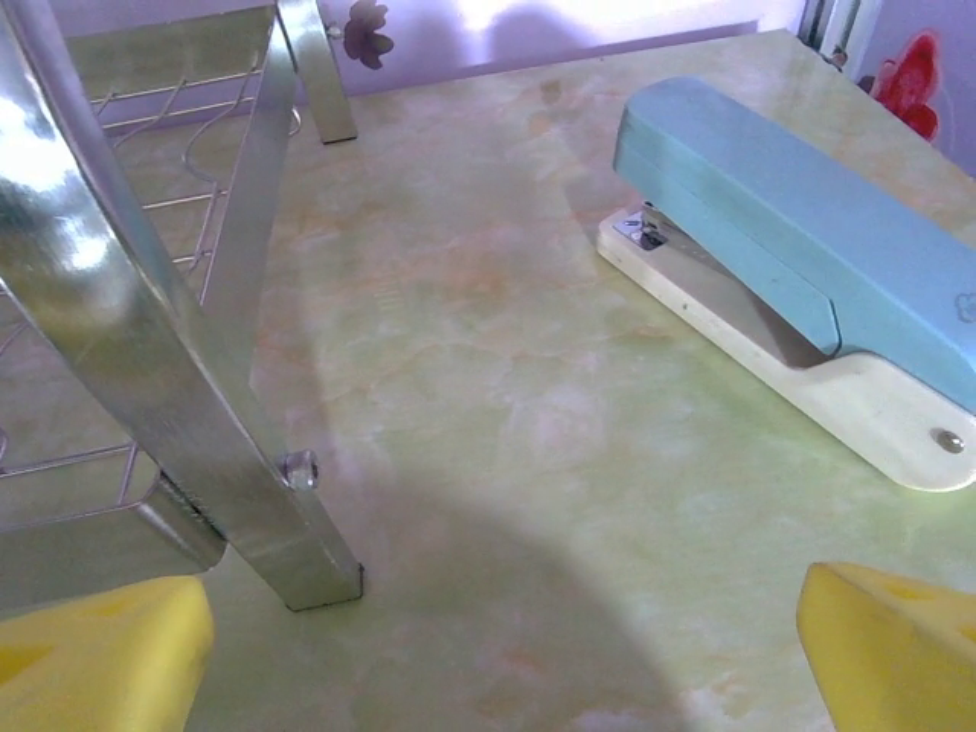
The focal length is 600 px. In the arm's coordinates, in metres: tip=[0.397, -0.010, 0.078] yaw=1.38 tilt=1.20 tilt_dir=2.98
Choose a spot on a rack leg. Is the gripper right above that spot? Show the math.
Rack leg: at (168, 382)
Going straight down, the gripper lands at: (531, 710)
Error right in the picture ≈ -0.051 m
Error up in the picture ≈ 0.028 m
Picture right, in the arm's axes = (cos(yaw), sin(yaw)) = (cos(1.38), sin(1.38)) = (0.190, 0.982)
Picture up, in the arm's axes = (-sin(yaw), cos(yaw)) = (-0.982, 0.190)
Move = error right × picture right + error up × picture up = -0.051 × (0.190, 0.982) + 0.028 × (-0.982, 0.190) = (-0.037, -0.045) m
Goal = tip + move = (0.397, -0.010) + (-0.037, -0.045) = (0.360, -0.055) m
Length of the move = √((-0.037)² + (-0.045)²) = 0.058 m
Lined up (within 0.02 m)? 0.058 ≥ 0.02, so no
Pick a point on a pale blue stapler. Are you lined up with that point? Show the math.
Pale blue stapler: at (809, 290)
Going straight down, the gripper lands at: (531, 710)
Error right in the picture ≈ 0.085 m
Error up in the picture ≈ 0.091 m
Picture right, in the arm's axes = (cos(yaw), sin(yaw)) = (cos(1.38), sin(1.38)) = (0.190, 0.982)
Picture up, in the arm's axes = (-sin(yaw), cos(yaw)) = (-0.982, 0.190)
Move = error right × picture right + error up × picture up = 0.085 × (0.190, 0.982) + 0.091 × (-0.982, 0.190) = (-0.073, 0.101) m
Goal = tip + move = (0.397, -0.010) + (-0.073, 0.101) = (0.324, 0.091) m
Length of the move = √((-0.073)² + 0.101²) = 0.125 m
Lined up (within 0.02 m)? 0.125 ≥ 0.02, so no
